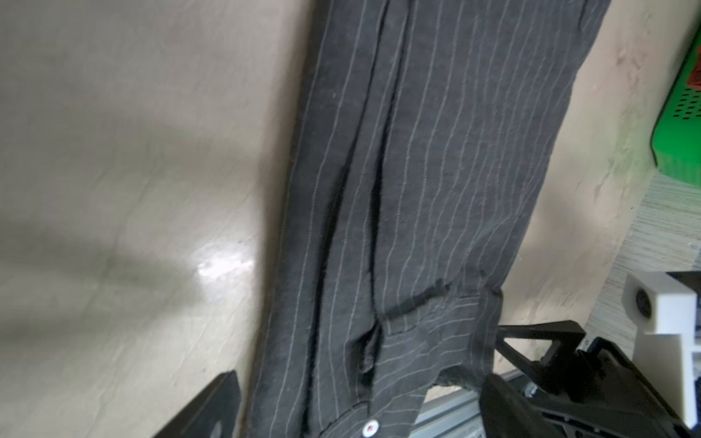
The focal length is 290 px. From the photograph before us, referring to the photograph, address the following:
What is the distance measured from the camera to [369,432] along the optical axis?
18.7 centimetres

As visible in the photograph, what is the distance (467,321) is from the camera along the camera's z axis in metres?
0.22

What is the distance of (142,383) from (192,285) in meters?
0.04

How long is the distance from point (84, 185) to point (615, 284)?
84.8 centimetres

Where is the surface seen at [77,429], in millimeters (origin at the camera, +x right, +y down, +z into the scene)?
(-97, 70, 106)

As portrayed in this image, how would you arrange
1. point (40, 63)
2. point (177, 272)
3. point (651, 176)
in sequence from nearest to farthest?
point (40, 63) → point (177, 272) → point (651, 176)

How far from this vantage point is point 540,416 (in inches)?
2.85

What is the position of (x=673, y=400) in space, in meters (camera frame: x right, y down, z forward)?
(0.215, 0.113, 0.186)

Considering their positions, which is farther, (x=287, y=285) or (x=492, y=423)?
(x=287, y=285)

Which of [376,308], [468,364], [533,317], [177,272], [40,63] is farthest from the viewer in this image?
[533,317]

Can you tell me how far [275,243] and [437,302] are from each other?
0.11m

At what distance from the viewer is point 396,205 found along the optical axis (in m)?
0.15

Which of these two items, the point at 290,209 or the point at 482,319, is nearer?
the point at 290,209

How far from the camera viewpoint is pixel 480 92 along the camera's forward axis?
151 mm

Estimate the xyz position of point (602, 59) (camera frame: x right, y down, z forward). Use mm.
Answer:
(235, -139, 265)

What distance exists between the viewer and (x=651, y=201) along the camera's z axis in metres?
0.58

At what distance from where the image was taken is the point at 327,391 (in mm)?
153

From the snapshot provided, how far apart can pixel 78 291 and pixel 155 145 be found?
5.0 cm

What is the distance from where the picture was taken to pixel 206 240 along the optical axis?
0.11 metres

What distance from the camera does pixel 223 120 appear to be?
10.4cm

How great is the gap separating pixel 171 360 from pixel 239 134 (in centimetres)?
8.8

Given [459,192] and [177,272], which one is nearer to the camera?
[177,272]

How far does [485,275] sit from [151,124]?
8.71 inches
